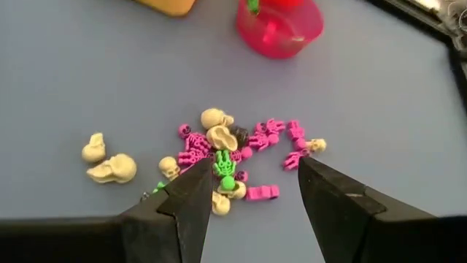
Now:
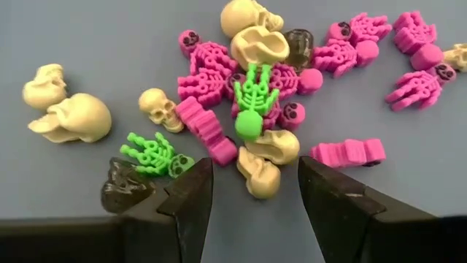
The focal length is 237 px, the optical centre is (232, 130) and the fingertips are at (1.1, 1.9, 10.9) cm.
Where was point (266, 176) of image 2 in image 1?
[225, 204]
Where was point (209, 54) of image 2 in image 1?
[196, 139]
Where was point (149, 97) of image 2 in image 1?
[167, 162]
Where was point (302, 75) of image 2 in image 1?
[242, 152]
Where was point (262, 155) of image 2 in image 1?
[222, 193]
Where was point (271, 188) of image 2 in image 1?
[227, 210]
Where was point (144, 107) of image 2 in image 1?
[162, 167]
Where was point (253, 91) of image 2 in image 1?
[225, 166]
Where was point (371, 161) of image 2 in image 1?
[272, 197]
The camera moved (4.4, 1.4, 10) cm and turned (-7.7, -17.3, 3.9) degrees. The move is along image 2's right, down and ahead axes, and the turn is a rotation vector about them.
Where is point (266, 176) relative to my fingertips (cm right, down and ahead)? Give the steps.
Match in image 1: (225, 204)
Lens distortion: small
With the camera's turn undone = (225, 204) rotated by (7.7, 17.3, -3.9) degrees = (301, 170)
Parallax in x = 301 − 266 = 35 px
Pixels from centre = 301 − 232 = 69 px
Depth = (focal length × move right − pixels from centre × move ahead) / parallax = (237 × 4.4 − 69 × 10) / 35 = (1042.8 − 690) / 35 = 352.8 / 35 = 10.1 cm
Right of the camera = (x − centre x) × depth / focal length = (266 − 232) × 10.1 / 237 = 1.4 cm
Down from the camera = (y − centre y) × depth / focal length = (176 − 130) × 10.1 / 237 = 2.0 cm
Offset = (right, down, depth) − fingertips = (1.4, 2.0, 10.1) − (1.1, 1.9, 10.9) = (0.3, 0.1, -0.8) cm
Is that point where the fingertips would close? yes
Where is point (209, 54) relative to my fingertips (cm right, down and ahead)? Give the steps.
Match in image 1: (196, 139)
Lens distortion: small
With the camera's turn undone = (196, 139) rotated by (7.7, 17.3, -3.9) degrees = (268, 107)
Parallax in x = 268 − 209 = 59 px
Pixels from centre = 268 − 232 = 36 px
Depth = (focal length × move right − pixels from centre × move ahead) / parallax = (237 × 4.4 − 36 × 10) / 59 = (1042.8 − 360) / 59 = 682.8 / 59 = 11.6 cm
Right of the camera = (x − centre x) × depth / focal length = (209 − 232) × 11.6 / 237 = -1.1 cm
Down from the camera = (y − centre y) × depth / focal length = (54 − 130) × 11.6 / 237 = -3.7 cm
Offset = (right, down, depth) − fingertips = (-1.1, -3.7, 11.6) − (1.1, 1.9, 10.9) = (-2.2, -5.6, 0.7) cm
Is that point where the fingertips would close? no
